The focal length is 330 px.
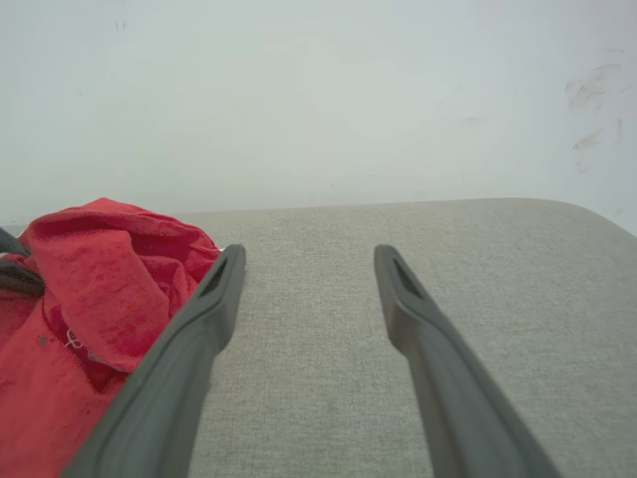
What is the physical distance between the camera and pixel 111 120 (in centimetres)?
53.9

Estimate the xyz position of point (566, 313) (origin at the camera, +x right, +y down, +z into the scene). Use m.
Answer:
(0.190, 0.057, 0.251)

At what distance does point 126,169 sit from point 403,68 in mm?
514

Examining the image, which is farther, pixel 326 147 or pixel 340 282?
pixel 326 147

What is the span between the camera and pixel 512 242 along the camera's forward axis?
33.7 cm

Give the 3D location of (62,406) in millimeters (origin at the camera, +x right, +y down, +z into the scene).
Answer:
(-128, 84, 153)

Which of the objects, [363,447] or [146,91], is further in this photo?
[146,91]

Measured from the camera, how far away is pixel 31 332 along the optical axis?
16.1cm

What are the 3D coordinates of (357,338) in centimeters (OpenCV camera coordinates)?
(2.8, 7.1, 23.4)

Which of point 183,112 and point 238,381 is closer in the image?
point 238,381

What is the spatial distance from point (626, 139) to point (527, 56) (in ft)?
0.791

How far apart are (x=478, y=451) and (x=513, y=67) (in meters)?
0.601

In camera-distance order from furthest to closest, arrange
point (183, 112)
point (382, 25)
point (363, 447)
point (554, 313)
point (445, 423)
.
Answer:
point (183, 112), point (382, 25), point (554, 313), point (363, 447), point (445, 423)

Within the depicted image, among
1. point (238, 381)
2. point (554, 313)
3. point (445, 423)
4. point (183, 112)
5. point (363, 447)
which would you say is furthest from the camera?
point (183, 112)

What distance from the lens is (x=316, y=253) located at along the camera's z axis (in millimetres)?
328

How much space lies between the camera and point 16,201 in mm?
618

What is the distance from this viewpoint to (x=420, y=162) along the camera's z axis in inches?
22.65

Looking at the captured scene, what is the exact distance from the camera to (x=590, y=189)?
596mm

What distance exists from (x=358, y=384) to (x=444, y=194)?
482 mm

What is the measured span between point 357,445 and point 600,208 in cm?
69.5

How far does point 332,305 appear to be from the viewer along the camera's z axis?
0.857 ft

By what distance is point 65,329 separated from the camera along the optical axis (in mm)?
165

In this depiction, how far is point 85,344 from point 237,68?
0.469 m
